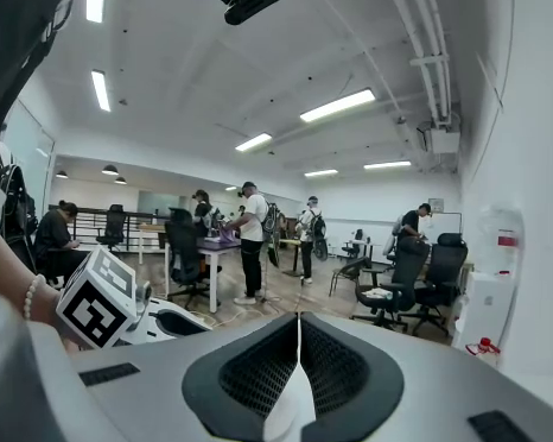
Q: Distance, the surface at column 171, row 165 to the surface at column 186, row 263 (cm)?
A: About 341.5 cm
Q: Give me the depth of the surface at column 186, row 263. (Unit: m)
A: About 1.878 m
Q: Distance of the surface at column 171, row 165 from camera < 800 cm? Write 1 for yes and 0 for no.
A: 1
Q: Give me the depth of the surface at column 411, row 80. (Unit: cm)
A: About 189.6 cm
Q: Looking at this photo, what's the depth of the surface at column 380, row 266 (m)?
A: About 4.324 m
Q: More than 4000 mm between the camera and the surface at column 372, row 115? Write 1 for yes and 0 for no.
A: 0
